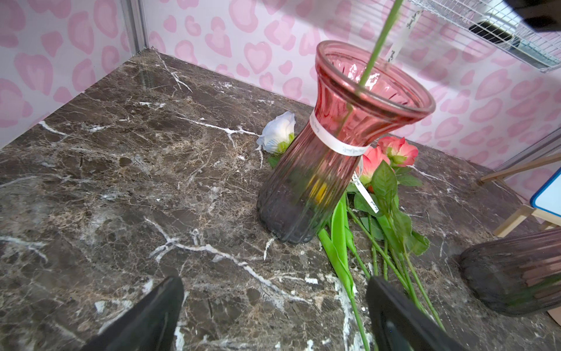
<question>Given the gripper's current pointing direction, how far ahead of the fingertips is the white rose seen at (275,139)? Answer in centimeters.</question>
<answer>26.4 centimeters</answer>
